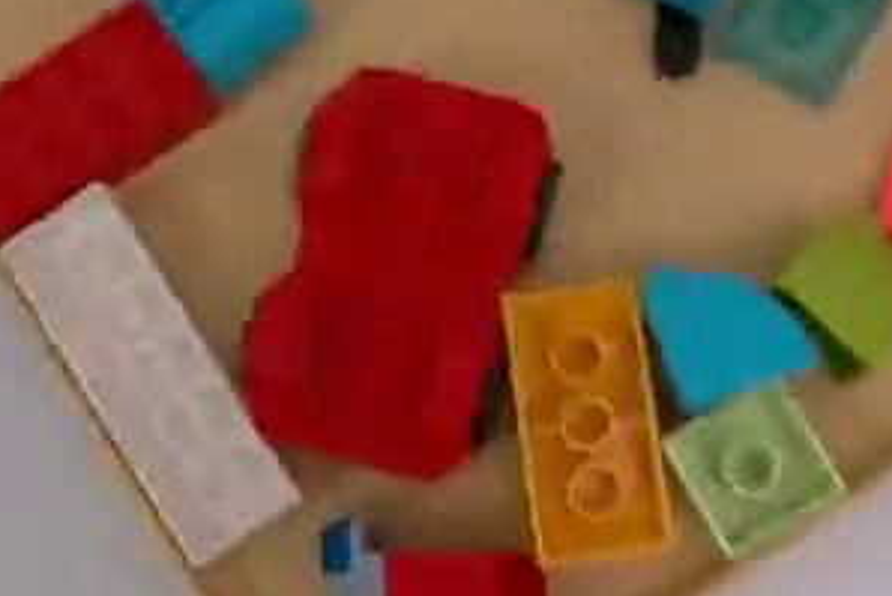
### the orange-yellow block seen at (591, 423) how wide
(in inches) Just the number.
1.3

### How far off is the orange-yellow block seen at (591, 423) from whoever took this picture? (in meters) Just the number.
0.279

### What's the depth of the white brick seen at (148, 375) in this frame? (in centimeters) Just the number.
29.3

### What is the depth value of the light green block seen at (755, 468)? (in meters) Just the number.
0.275

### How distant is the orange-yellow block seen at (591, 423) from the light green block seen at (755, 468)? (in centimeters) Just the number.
4.0

